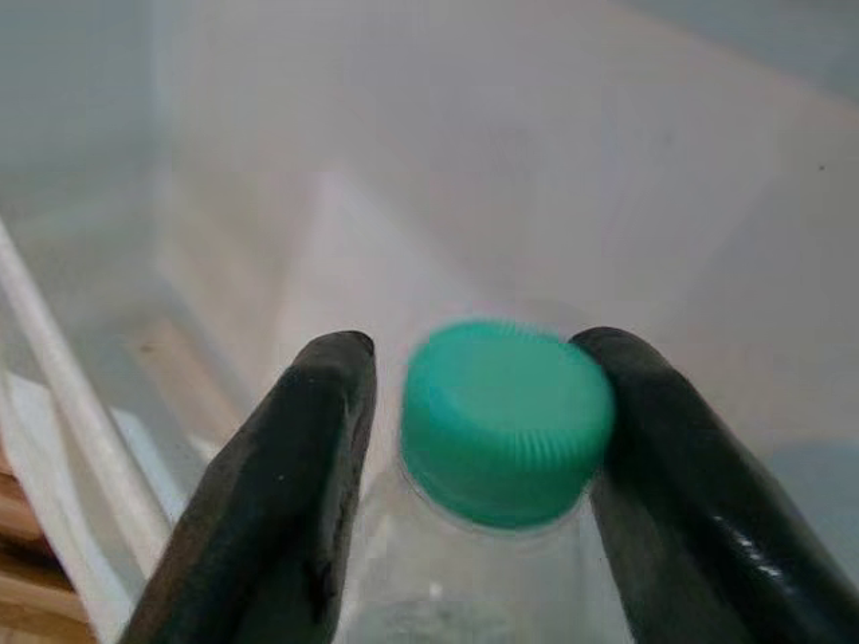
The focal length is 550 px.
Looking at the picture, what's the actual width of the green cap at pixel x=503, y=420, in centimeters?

3.0 cm

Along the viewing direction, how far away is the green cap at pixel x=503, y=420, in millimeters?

73 mm

